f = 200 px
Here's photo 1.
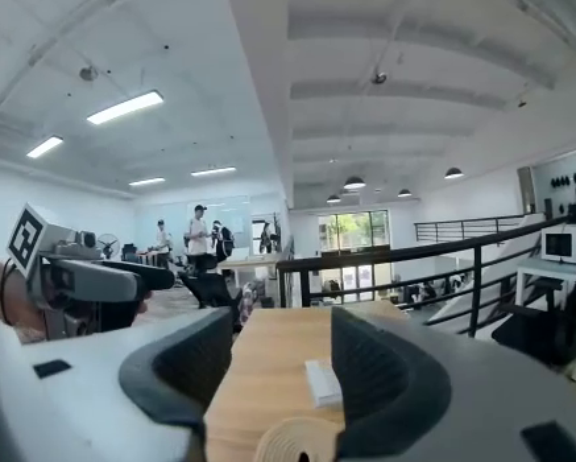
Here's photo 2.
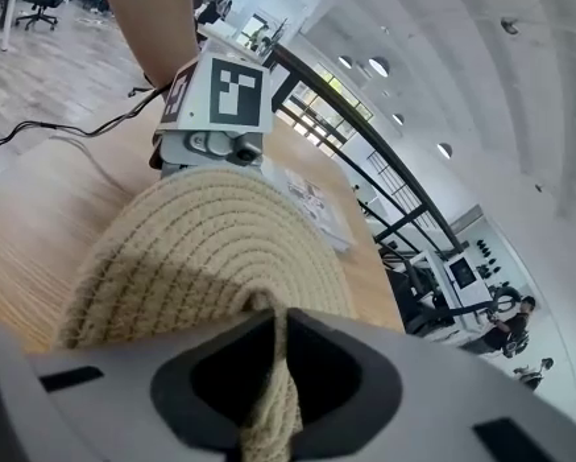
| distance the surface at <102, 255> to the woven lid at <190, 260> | 0.04 meters |
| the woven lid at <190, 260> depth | 0.10 meters |
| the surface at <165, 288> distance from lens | 0.09 meters |
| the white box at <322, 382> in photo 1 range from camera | 0.48 meters |
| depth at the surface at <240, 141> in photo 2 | 0.17 meters |
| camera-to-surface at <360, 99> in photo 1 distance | 3.39 meters |
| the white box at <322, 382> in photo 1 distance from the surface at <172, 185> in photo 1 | 6.24 meters |
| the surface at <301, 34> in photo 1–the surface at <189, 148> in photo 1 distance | 4.08 meters |
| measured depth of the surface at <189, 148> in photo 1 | 4.69 meters |
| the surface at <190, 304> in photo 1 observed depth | 3.33 meters |
